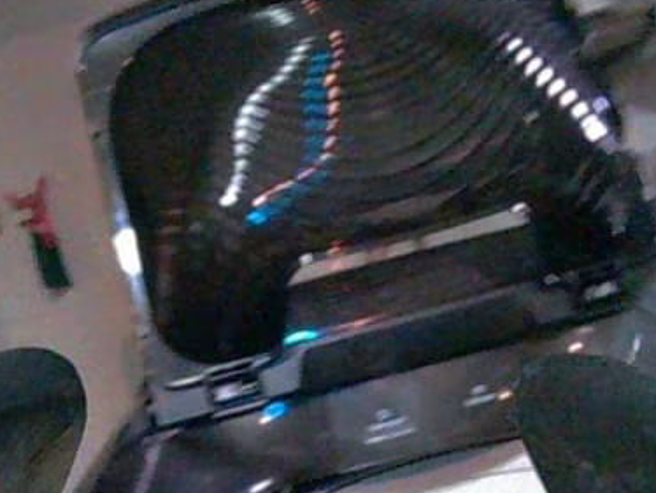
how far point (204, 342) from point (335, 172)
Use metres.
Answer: Roughly 0.208 m.
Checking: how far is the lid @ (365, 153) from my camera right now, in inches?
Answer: 27.2 in, roughly.
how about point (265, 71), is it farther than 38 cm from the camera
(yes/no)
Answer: Yes
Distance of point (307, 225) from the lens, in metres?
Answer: 0.684 m from the camera.
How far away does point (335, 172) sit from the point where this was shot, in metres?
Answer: Depth: 0.686 m.
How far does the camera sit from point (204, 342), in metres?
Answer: It's 0.693 m away.
